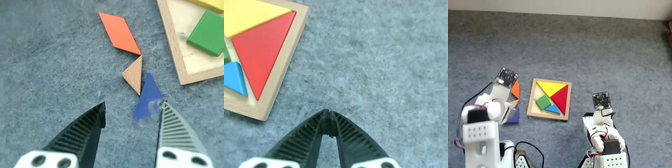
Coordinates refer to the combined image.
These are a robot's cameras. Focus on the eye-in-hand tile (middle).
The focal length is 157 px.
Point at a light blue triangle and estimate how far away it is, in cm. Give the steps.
Pixel: (234, 79)
Opposite edges: (229, 62), (236, 92)
Apparent size = √((236 - 229)² + (92 - 62)²) = 31 px
True size ≈ 2.9 cm
Depth = focal length × true size / apparent size = 157 × 2.9 / 31 = 14.7 cm
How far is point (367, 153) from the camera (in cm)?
8.2
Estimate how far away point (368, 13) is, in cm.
17.2
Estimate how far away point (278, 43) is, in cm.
15.2
